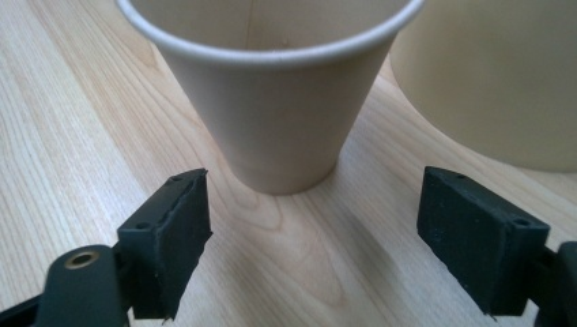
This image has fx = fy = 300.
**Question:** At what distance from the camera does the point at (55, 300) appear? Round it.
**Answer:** Roughly 5 centimetres

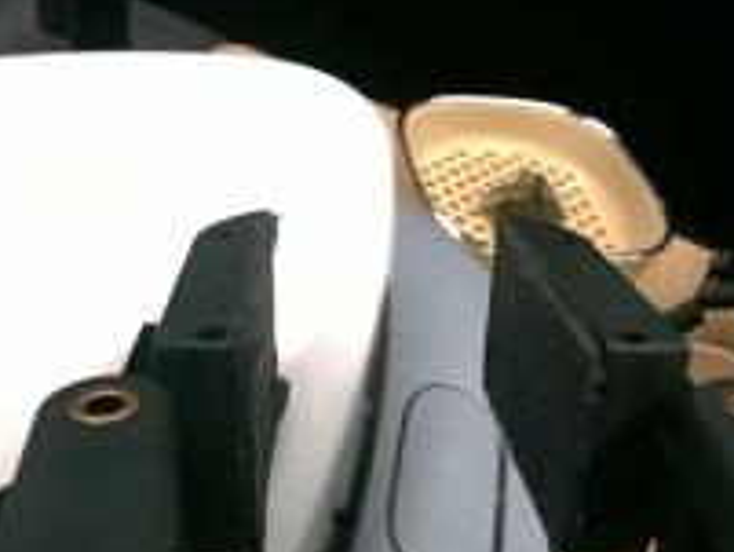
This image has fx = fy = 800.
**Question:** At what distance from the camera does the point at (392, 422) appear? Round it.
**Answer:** Roughly 14 centimetres

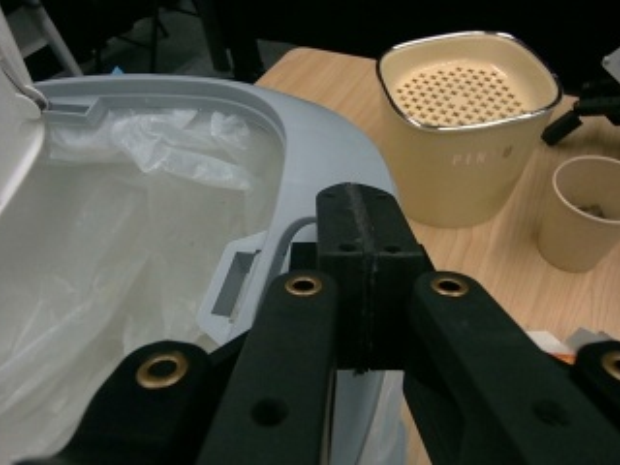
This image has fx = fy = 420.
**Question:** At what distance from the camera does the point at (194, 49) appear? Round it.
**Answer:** Roughly 209 centimetres

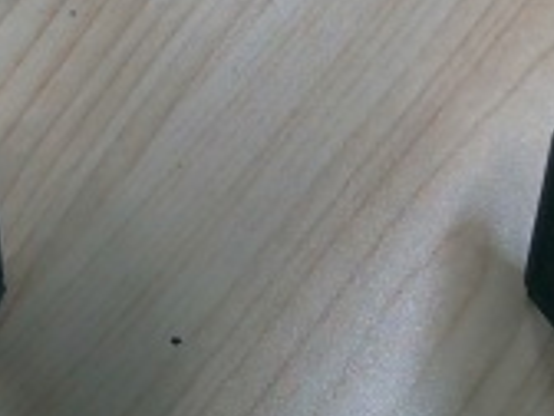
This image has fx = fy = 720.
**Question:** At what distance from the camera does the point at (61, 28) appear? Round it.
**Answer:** Roughly 12 centimetres

